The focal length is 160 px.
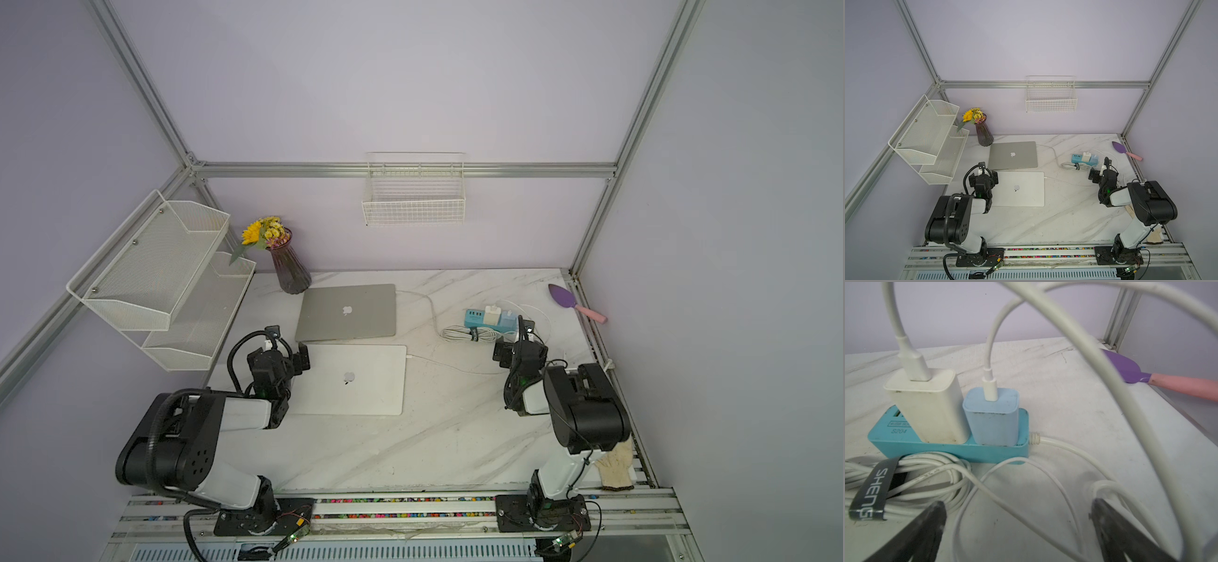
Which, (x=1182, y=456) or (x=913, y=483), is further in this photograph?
(x=1182, y=456)

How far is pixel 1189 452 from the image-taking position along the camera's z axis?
7.52 inches

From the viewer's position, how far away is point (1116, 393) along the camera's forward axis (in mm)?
70

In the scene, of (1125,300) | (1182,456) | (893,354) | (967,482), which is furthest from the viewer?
(1125,300)

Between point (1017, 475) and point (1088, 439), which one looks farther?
point (1088, 439)

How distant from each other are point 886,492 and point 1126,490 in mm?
204

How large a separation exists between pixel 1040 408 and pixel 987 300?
0.26 m

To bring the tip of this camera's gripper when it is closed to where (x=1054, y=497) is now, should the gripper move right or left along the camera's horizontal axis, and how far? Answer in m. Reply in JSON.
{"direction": "right", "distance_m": 0.029}

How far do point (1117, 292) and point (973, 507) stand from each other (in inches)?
19.19

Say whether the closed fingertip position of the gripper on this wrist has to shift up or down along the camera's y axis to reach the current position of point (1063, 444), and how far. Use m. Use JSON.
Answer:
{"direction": "up", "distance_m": 0.025}

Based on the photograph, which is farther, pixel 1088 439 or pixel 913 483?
pixel 1088 439

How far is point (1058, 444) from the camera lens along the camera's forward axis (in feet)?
0.59

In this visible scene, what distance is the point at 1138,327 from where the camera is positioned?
1.177 feet

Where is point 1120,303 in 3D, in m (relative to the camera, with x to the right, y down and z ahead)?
(0.202, -0.255, 0.378)

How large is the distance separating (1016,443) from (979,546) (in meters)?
0.08

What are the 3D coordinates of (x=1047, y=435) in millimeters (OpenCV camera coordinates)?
(19, 15, 192)

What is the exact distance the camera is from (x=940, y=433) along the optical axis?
5.27 inches

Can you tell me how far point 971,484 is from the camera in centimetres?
14.8

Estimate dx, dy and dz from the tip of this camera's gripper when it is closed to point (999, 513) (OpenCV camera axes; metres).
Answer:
(-0.020, 0.025, 0.039)

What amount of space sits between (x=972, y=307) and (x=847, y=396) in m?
0.27

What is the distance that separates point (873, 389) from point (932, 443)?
18.8cm

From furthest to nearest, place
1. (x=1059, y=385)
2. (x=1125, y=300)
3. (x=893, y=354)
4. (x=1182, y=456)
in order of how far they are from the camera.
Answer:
1. (x=1125, y=300)
2. (x=893, y=354)
3. (x=1059, y=385)
4. (x=1182, y=456)

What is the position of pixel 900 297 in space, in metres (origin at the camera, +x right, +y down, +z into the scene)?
(-0.252, -0.223, 0.275)

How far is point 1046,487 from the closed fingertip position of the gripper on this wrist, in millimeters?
62

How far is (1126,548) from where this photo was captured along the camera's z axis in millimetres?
73

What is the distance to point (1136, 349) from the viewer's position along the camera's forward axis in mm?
369

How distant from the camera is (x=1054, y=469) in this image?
166 mm
